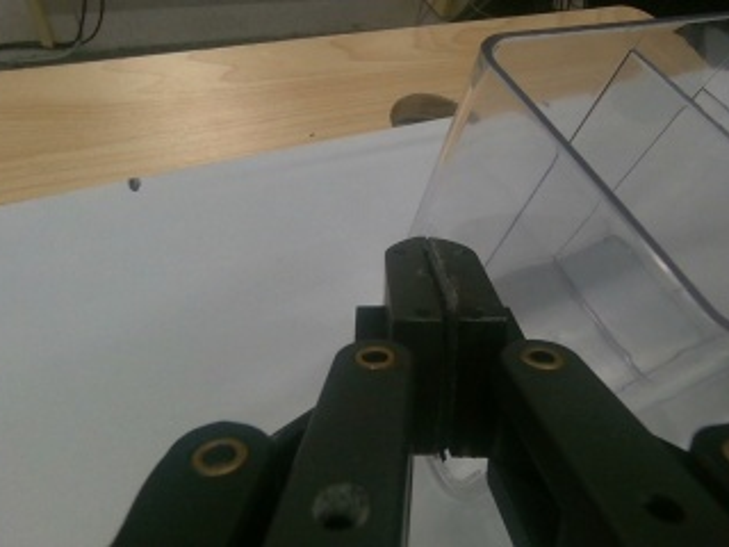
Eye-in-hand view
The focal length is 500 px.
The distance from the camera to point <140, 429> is 13.4 cm.
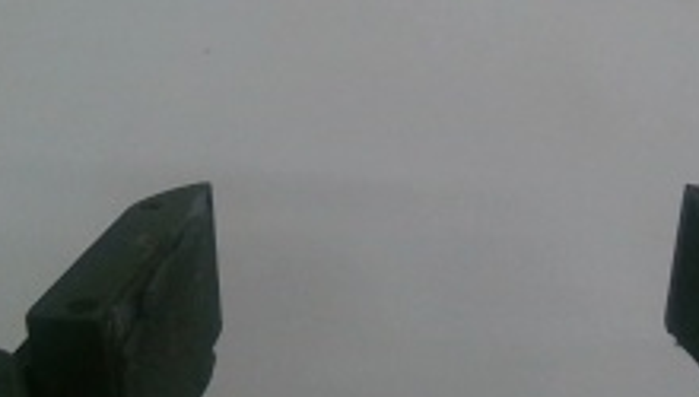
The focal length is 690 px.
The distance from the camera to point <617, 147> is 22.0 cm.
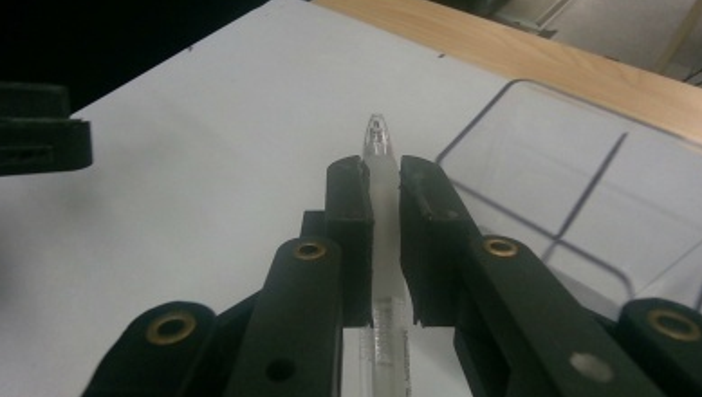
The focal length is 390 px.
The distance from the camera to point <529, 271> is 6.6 cm.
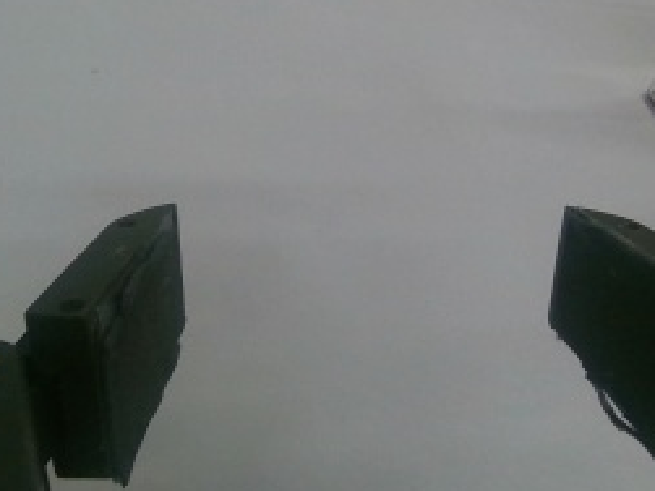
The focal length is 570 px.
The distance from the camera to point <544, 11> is 28.7 cm.
